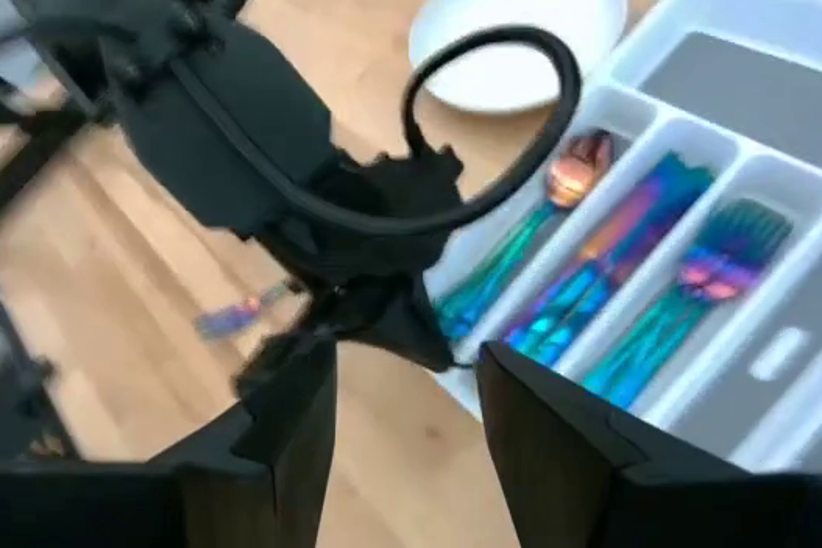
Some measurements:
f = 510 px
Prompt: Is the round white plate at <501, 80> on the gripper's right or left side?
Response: right

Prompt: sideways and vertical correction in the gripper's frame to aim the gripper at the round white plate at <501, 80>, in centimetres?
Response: right by 12.0, up by 5.7

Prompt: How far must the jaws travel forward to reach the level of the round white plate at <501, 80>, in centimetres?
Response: 41.2

